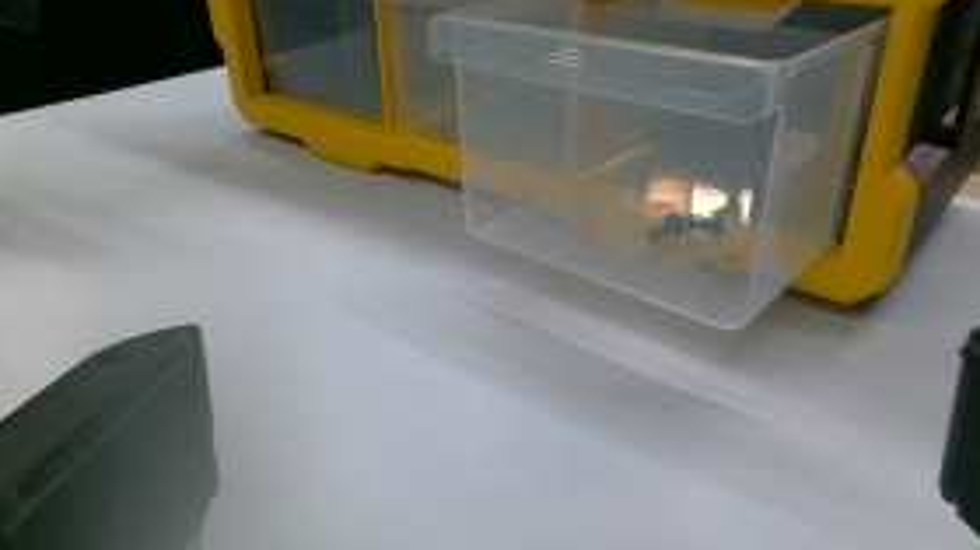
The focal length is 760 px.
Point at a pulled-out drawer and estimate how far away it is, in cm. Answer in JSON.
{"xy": [659, 145], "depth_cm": 22.0}
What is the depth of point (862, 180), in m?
0.251
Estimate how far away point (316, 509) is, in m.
0.201
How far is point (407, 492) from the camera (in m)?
0.205
